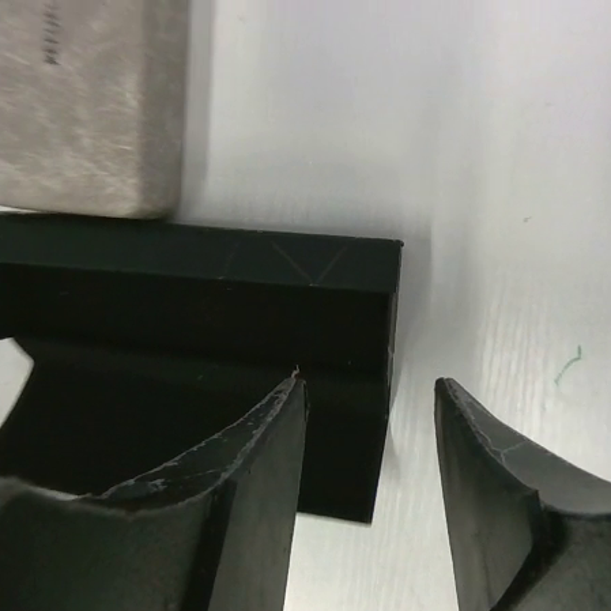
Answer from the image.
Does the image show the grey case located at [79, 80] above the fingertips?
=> Yes.
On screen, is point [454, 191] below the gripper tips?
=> No.
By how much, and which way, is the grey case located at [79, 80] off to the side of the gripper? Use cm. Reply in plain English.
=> 9.8 centimeters to the left.
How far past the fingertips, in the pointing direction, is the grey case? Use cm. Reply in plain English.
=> Around 9.6 centimeters to go.
